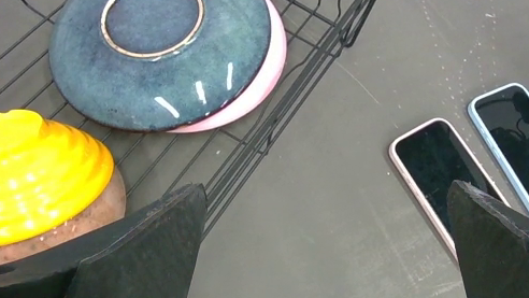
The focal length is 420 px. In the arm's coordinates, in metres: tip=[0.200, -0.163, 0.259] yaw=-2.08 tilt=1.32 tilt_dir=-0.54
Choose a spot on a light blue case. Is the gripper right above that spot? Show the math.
Light blue case: at (475, 119)
Spot straight below the gripper: (290, 280)
Error right in the picture ≈ 0.192 m
Error up in the picture ≈ 0.168 m
Picture right, in the arm's axes = (cos(yaw), sin(yaw)) = (cos(-2.08), sin(-2.08)) = (-0.487, -0.873)
Picture up, in the arm's axes = (-sin(yaw), cos(yaw)) = (0.873, -0.487)
Move = error right × picture right + error up × picture up = 0.192 × (-0.487, -0.873) + 0.168 × (0.873, -0.487) = (0.053, -0.249) m
Goal = tip + move = (0.200, -0.163) + (0.053, -0.249) = (0.253, -0.412) m
Length of the move = √(0.053² + (-0.249)²) = 0.255 m
Lined up (within 0.02 m)? 0.255 ≥ 0.02, so no
